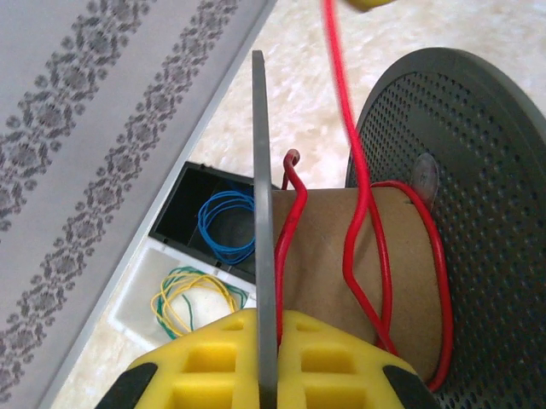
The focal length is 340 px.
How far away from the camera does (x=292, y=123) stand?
533 mm

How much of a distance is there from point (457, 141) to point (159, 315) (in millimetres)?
456

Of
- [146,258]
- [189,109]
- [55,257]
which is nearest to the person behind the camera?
[146,258]

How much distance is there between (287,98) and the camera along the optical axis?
1.825ft

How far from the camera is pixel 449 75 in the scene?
11.1 centimetres

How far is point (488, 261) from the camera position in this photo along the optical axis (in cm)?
9.2

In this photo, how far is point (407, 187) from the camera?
13.7 cm

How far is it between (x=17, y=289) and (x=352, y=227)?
0.525 meters

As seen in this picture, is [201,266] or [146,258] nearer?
[201,266]

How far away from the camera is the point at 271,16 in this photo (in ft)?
2.110

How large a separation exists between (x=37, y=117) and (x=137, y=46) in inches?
7.02

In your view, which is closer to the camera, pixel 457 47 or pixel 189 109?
pixel 457 47

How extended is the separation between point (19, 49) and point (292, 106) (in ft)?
1.198

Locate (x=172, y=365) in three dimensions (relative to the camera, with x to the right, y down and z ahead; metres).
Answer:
(-0.018, 0.031, 0.064)

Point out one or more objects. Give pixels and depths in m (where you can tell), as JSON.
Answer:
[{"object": "red wire", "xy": [340, 85]}, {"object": "spool flange", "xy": [260, 170], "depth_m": 0.070}]

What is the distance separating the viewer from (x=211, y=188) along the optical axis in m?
0.519

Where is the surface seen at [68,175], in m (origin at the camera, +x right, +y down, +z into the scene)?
(-0.282, -0.046, 0.472)

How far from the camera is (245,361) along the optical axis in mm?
66
